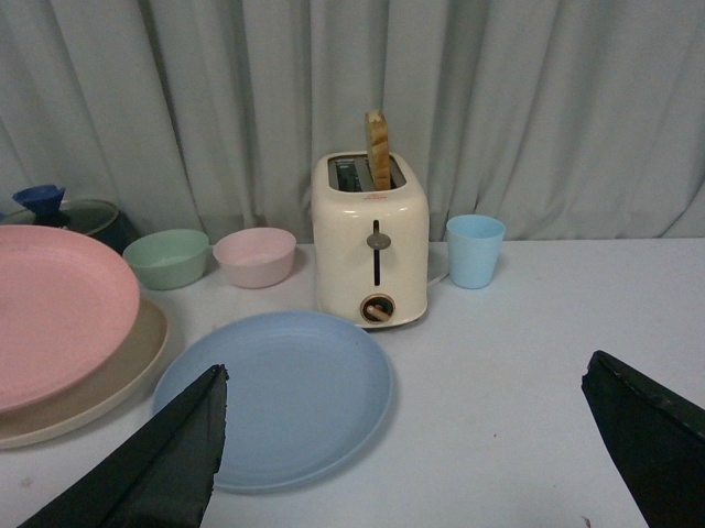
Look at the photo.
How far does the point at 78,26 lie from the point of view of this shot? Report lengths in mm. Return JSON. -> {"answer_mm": 521}
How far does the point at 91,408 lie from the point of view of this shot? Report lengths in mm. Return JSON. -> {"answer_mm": 386}
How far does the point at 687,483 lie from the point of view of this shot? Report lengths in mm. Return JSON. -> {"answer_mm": 73}
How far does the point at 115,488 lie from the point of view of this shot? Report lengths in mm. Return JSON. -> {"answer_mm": 65}
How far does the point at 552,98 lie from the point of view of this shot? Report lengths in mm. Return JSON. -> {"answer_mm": 584}
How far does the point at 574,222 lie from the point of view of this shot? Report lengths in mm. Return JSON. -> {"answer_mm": 700}
